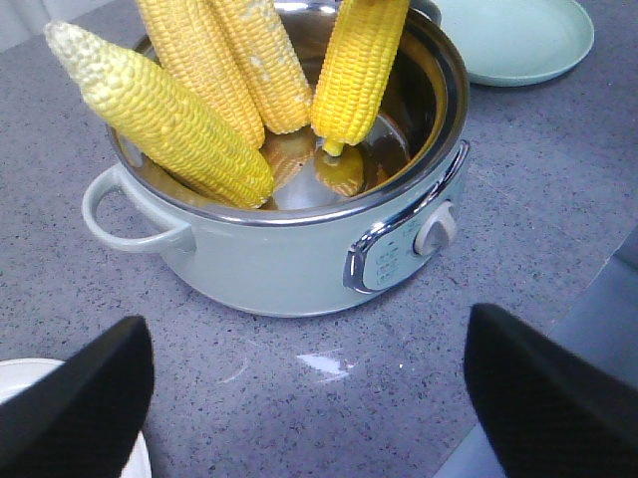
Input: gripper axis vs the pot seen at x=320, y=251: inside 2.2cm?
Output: no
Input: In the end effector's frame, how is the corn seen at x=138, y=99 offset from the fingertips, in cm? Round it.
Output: left: 9, up: 4, forward: 16
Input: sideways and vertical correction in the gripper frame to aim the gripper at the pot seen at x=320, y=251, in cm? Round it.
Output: right: 1, down: 5
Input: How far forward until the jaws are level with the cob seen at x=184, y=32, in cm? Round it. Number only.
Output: 26
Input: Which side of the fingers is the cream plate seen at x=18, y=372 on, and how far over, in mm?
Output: left: 191
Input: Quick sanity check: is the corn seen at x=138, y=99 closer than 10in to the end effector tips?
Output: yes
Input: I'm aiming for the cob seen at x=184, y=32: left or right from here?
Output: left
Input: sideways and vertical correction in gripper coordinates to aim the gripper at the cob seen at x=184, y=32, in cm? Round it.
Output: left: 8, up: 7
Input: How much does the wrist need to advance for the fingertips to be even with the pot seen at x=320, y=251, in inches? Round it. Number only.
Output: 6
